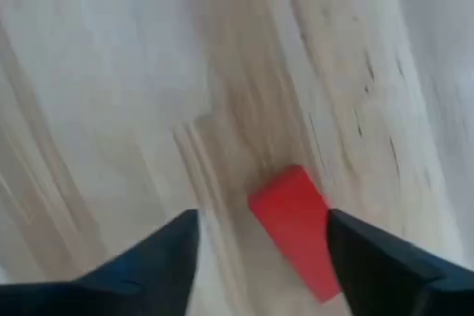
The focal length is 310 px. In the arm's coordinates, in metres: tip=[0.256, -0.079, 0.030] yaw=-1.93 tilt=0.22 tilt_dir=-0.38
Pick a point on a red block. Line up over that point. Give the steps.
Red block: at (295, 231)
Going straight down, the gripper lands at: (260, 198)
Error right in the picture ≈ 0.016 m
Error up in the picture ≈ -0.015 m
Picture right, in the arm's axes = (cos(yaw), sin(yaw)) = (cos(-1.93), sin(-1.93)) = (-0.352, -0.936)
Picture up, in the arm's axes = (-sin(yaw), cos(yaw)) = (0.936, -0.352)
Move = error right * picture right + error up * picture up = 0.016 * (-0.352, -0.936) + (-0.015) * (0.936, -0.352) = (-0.020, -0.010) m
Target = tip + move = (0.256, -0.079) + (-0.020, -0.010) = (0.236, -0.089) m
Length of the move = sqrt((-0.020)^2 + (-0.010)^2) = 0.022 m
Lined up before moving (within 0.02 m)? 0.022 >= 0.02, so no
